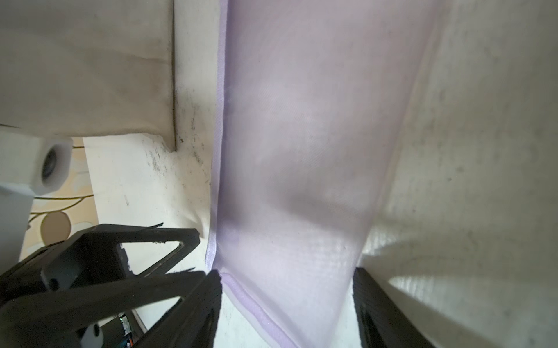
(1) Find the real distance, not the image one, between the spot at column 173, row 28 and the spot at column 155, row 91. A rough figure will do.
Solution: 50 mm
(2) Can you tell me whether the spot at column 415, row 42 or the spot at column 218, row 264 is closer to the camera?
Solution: The spot at column 415, row 42
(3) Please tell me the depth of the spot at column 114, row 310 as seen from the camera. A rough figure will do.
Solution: 112 mm
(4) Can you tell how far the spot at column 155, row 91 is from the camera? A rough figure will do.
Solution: 168 mm
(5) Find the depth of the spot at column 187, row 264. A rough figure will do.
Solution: 217 mm
